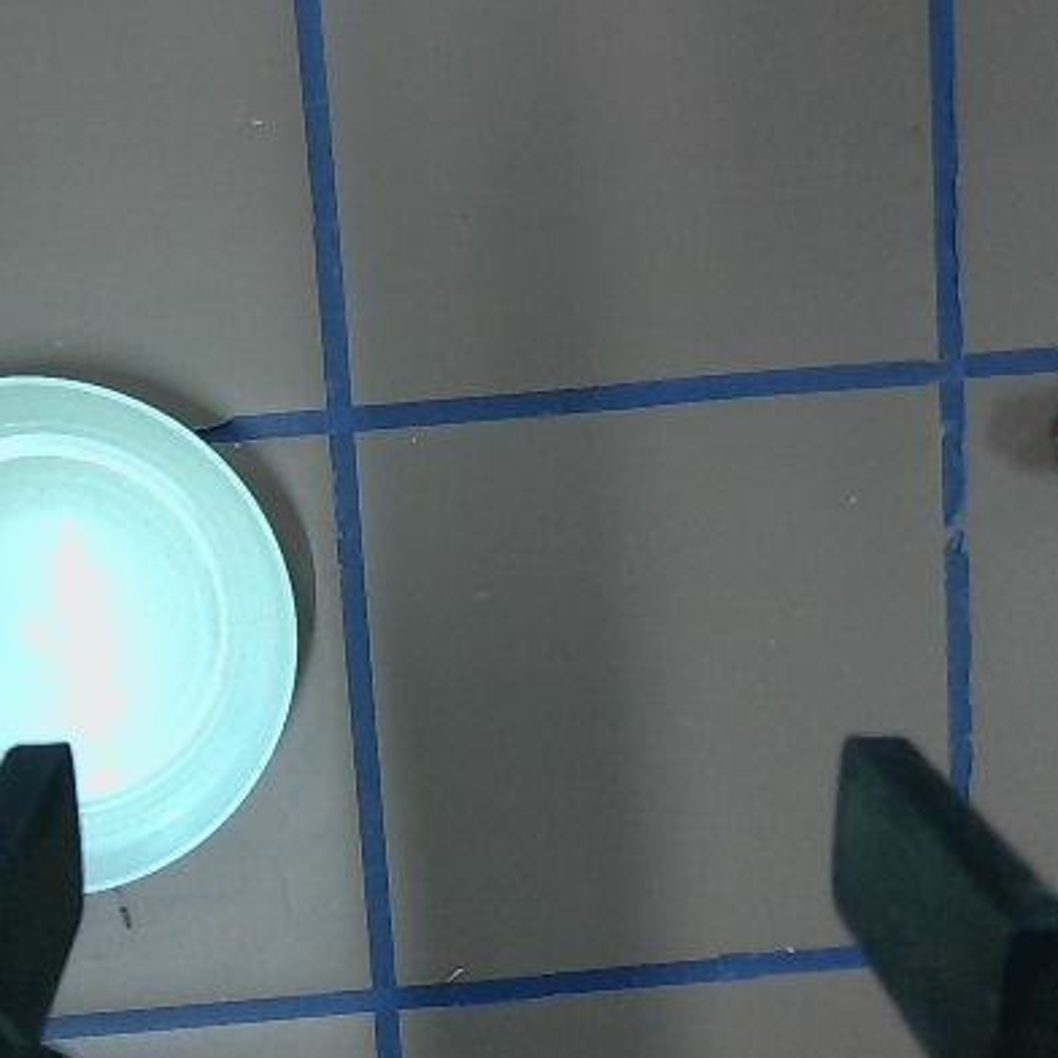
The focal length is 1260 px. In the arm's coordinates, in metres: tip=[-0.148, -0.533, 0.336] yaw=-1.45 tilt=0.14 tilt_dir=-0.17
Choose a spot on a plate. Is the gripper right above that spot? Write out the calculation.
Plate: pixel (28, 560)
Going straight down, the gripper lands at: (382, 497)
Gap right in the picture ≈ -0.137 m
Gap up in the picture ≈ -0.022 m
Picture right, in the arm's axes = (cos(yaw), sin(yaw)) = (cos(-1.45), sin(-1.45)) = (0.121, -0.993)
Picture up, in the arm's axes = (-sin(yaw), cos(yaw)) = (0.993, 0.121)
Move = gap right × picture right + gap up × picture up = -0.137 × (0.121, -0.993) + (-0.022) × (0.993, 0.121) = (-0.038, 0.133) m
New position = tip + move = (-0.148, -0.533) + (-0.038, 0.133) = (-0.186, -0.400) m
Distance to move = √((-0.038)² + 0.133²) = 0.138 m
Lined up (within 0.02 m)? 0.138 ≥ 0.02, so no
